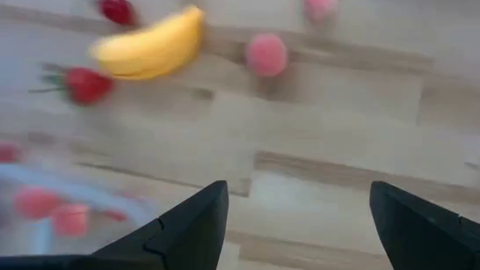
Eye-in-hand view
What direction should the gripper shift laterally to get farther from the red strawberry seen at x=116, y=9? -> right
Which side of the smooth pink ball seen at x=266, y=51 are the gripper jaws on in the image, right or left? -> right
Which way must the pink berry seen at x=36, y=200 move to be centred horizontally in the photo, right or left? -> right
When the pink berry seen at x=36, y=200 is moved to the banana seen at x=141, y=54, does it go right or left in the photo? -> right
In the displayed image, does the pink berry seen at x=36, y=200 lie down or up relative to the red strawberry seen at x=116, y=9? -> down
